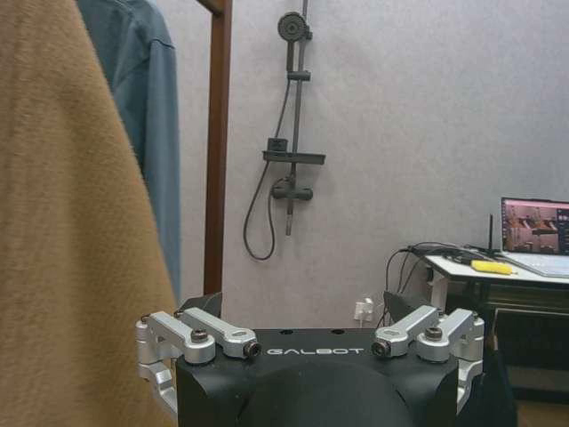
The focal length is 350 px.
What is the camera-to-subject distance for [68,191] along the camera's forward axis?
23.1cm

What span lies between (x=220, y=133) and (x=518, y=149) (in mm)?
1435

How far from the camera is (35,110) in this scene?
0.706 feet

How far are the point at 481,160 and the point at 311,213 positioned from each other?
820 millimetres

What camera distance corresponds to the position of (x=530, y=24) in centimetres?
152.7

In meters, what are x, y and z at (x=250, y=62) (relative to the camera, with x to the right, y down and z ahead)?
(-0.165, -0.719, 1.608)

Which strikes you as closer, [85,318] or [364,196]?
[85,318]

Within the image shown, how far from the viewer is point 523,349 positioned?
3.985 feet

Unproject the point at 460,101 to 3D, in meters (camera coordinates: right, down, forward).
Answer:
(0.790, -0.530, 1.579)

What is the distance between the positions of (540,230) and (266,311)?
4.125 feet

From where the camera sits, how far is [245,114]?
1.63 metres

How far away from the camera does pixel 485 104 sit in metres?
1.57

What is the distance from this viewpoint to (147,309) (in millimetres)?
263

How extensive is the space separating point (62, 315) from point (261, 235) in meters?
1.47

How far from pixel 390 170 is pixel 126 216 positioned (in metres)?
1.52

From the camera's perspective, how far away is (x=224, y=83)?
2.720ft

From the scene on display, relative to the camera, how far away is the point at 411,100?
1.59m

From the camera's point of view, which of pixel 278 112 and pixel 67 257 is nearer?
pixel 67 257

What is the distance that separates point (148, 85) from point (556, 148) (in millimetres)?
1848

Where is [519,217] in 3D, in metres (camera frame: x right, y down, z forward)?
(0.961, -0.004, 1.429)

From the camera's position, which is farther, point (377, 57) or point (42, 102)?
point (377, 57)
